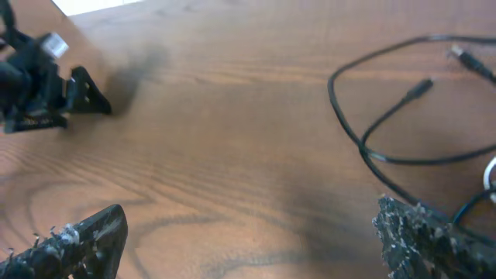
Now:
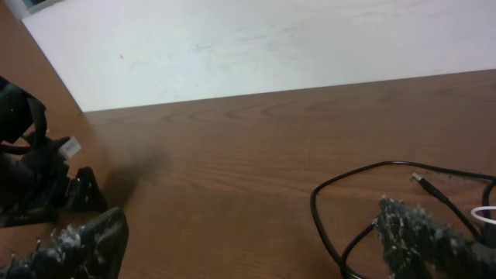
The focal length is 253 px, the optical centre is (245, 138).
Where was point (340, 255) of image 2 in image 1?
[359, 137]
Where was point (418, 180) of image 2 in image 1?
[458, 55]
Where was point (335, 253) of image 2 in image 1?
[354, 135]
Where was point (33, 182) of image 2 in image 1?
[24, 83]
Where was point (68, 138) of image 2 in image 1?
[50, 34]
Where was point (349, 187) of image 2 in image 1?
[372, 69]
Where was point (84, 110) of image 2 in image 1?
[67, 14]
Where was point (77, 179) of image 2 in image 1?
[72, 80]
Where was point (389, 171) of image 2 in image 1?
[421, 48]
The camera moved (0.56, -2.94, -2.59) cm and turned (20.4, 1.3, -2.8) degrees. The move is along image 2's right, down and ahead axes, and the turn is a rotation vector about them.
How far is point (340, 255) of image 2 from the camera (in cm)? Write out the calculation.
Match in image 1: (359, 137)
Lens distortion: small
Corrected for the turn = (359, 137) rotated by (-20.4, -1.3, 2.8) degrees = (357, 236)
Shift in y = 236 - 255 = -19 px
Pixels from centre = 236 - 138 = 98 px
Depth = (focal length * move down - pixels from centre * move ahead) / shift = (253 * (-2.94) - 98 * (-2.59)) / (-19) = (-743.82 - (-253.82)) / (-19) = -490 / (-19) = 25.8 cm
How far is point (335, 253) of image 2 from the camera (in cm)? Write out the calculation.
Match in image 1: (354, 135)
Lens distortion: small
Corrected for the turn = (354, 135) rotated by (-20.4, -1.3, 2.8) degrees = (352, 234)
Shift in y = 234 - 253 = -19 px
Pixels from centre = 234 - 138 = 96 px
Depth = (focal length * move down - pixels from centre * move ahead) / shift = (253 * (-2.94) - 96 * (-2.59)) / (-19) = (-743.82 - (-248.64)) / (-19) = -495.18 / (-19) = 26.1 cm
